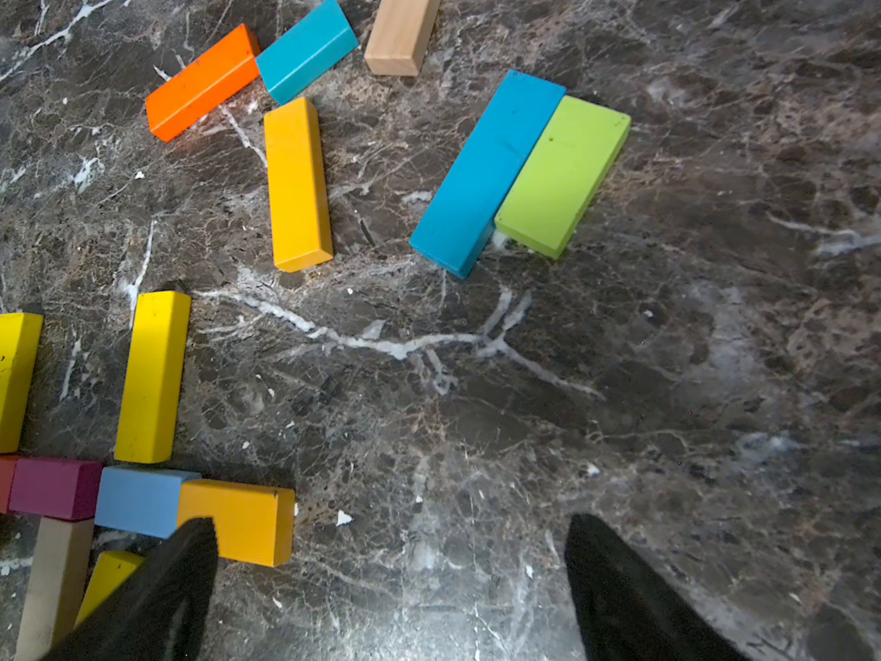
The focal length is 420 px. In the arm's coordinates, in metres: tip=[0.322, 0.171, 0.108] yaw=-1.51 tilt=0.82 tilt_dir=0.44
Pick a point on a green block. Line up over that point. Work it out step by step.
Green block: pixel (544, 208)
Spot straight below the gripper: (471, 485)
Error right in the picture ≈ 0.040 m
Error up in the picture ≈ 0.106 m
Picture right, in the arm's axes = (cos(yaw), sin(yaw)) = (cos(-1.51), sin(-1.51)) = (0.061, -0.998)
Picture up, in the arm's axes = (-sin(yaw), cos(yaw)) = (0.998, 0.061)
Move = error right · picture right + error up · picture up = 0.040 · (0.061, -0.998) + 0.106 · (0.998, 0.061) = (0.108, -0.033) m
New position = tip + move = (0.322, 0.171) + (0.108, -0.033) = (0.430, 0.138) m
Length of the move = √(0.108² + (-0.033)²) = 0.113 m
Lined up before moving (within 0.02 m)? 0.113 ≥ 0.02, so no
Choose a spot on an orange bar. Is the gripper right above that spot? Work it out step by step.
Orange bar: pixel (224, 69)
Spot straight below the gripper: (471, 485)
Error right in the picture ≈ -0.144 m
Error up in the picture ≈ 0.229 m
Picture right, in the arm's axes = (cos(yaw), sin(yaw)) = (cos(-1.51), sin(-1.51)) = (0.061, -0.998)
Picture up, in the arm's axes = (-sin(yaw), cos(yaw)) = (0.998, 0.061)
Move = error right · picture right + error up · picture up = -0.144 · (0.061, -0.998) + 0.229 · (0.998, 0.061) = (0.220, 0.158) m
New position = tip + move = (0.322, 0.171) + (0.220, 0.158) = (0.542, 0.329) m
Length of the move = √(0.220² + 0.158²) = 0.271 m
Lined up (within 0.02 m)? 0.271 ≥ 0.02, so no
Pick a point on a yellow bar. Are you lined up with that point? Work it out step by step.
Yellow bar: pixel (162, 310)
Spot straight below the gripper: (471, 485)
Error right in the picture ≈ -0.174 m
Error up in the picture ≈ 0.083 m
Picture right, in the arm's axes = (cos(yaw), sin(yaw)) = (cos(-1.51), sin(-1.51)) = (0.061, -0.998)
Picture up, in the arm's axes = (-sin(yaw), cos(yaw)) = (0.998, 0.061)
Move = error right · picture right + error up · picture up = -0.174 · (0.061, -0.998) + 0.083 · (0.998, 0.061) = (0.072, 0.179) m
New position = tip + move = (0.322, 0.171) + (0.072, 0.179) = (0.394, 0.350) m
Length of the move = √(0.072² + 0.179²) = 0.193 m
Lined up (within 0.02 m)? 0.193 ≥ 0.02, so no
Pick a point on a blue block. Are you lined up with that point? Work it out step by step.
Blue block: pixel (451, 234)
Spot straight below the gripper: (471, 485)
Error right in the picture ≈ -0.001 m
Error up in the picture ≈ 0.101 m
Picture right, in the arm's axes = (cos(yaw), sin(yaw)) = (cos(-1.51), sin(-1.51)) = (0.061, -0.998)
Picture up, in the arm's axes = (-sin(yaw), cos(yaw)) = (0.998, 0.061)
Move = error right · picture right + error up · picture up = -0.001 · (0.061, -0.998) + 0.101 · (0.998, 0.061) = (0.101, 0.007) m
New position = tip + move = (0.322, 0.171) + (0.101, 0.007) = (0.423, 0.178) m
Length of the move = √(0.101² + 0.007²) = 0.101 m
Lined up (within 0.02 m)? 0.101 ≥ 0.02, so no
